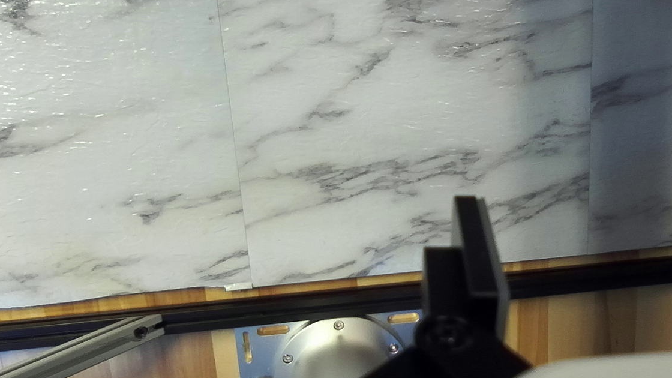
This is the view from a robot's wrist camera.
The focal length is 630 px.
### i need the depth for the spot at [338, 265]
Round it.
Around 22 in.

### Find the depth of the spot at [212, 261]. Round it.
Around 22 in.

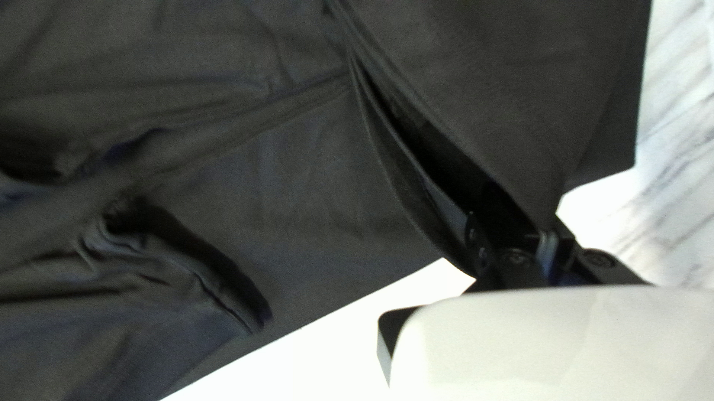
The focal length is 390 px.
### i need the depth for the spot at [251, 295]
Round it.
Around 9 in.

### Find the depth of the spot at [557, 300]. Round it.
Around 3 in.

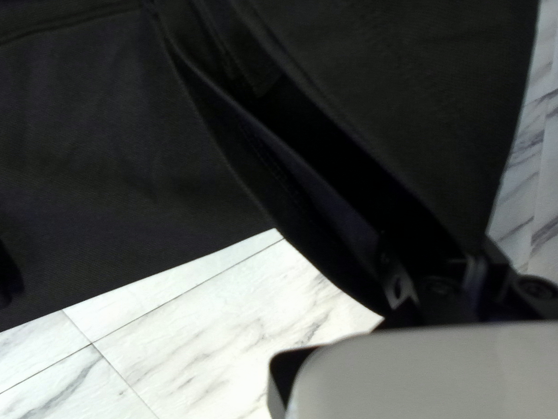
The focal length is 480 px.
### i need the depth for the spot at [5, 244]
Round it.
Around 8 in.

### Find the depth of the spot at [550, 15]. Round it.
Around 11 in.

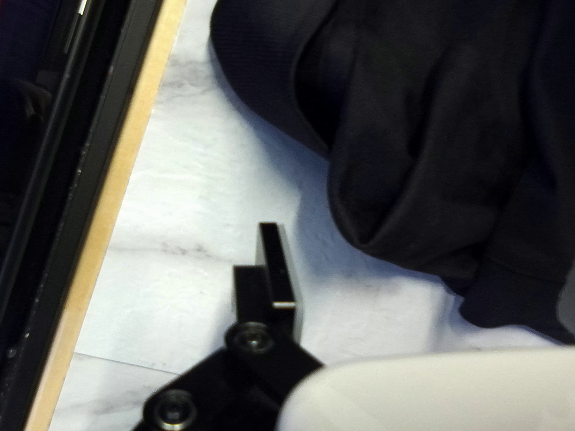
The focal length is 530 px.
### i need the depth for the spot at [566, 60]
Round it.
Around 9 in.

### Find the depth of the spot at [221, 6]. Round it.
Around 7 in.

